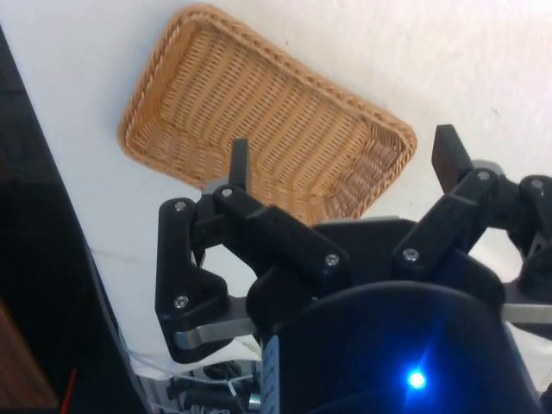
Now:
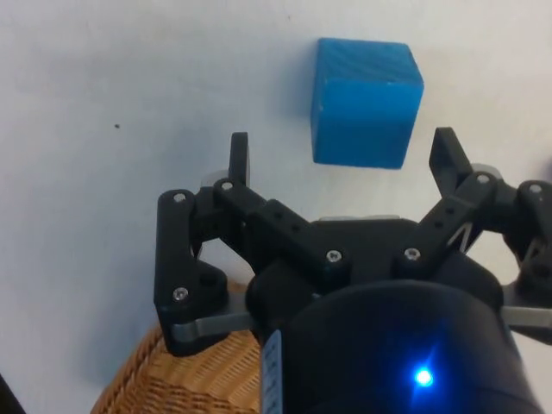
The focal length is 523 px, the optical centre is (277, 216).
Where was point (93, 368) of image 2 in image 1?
[116, 121]
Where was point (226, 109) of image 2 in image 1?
out of view
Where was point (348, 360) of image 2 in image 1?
on the gripper
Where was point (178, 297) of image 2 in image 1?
moved
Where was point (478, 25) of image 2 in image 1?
out of view
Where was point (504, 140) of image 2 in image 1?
out of view
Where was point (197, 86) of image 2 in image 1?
out of view
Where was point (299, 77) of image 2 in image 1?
out of view
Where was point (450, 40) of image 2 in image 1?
out of view
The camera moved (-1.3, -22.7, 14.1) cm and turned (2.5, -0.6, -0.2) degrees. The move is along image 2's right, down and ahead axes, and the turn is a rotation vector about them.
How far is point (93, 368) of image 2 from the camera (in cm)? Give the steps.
Match in image 1: (116, 121)
Lens distortion: small
Without the rotation = (116, 121) rotated by (-2.5, 0.6, 0.2) degrees = (123, 144)
Disparity in y = 144 - 368 = -224 px
Pixels from centre = 144 - 216 = -72 px
Depth = (focal length * move down - pixels from centre * move ahead) / disparity = (523 * (-22.7) - (-72) * 14.1) / (-224) = (-11872.1 - (-1015.2)) / (-224) = -10856.9 / (-224) = 48.5 cm
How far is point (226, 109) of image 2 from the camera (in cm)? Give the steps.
Match in image 1: out of view, so can't triangulate
Depth by eye: about 31.6 cm
